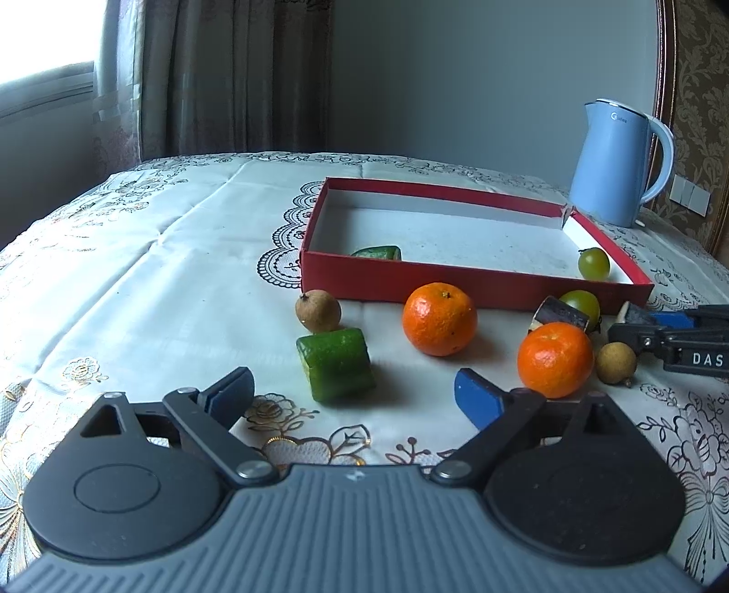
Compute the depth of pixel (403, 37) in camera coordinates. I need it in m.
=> 1.019 m
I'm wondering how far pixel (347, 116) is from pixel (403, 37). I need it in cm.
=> 40.4 cm
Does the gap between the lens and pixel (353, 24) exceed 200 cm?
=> no
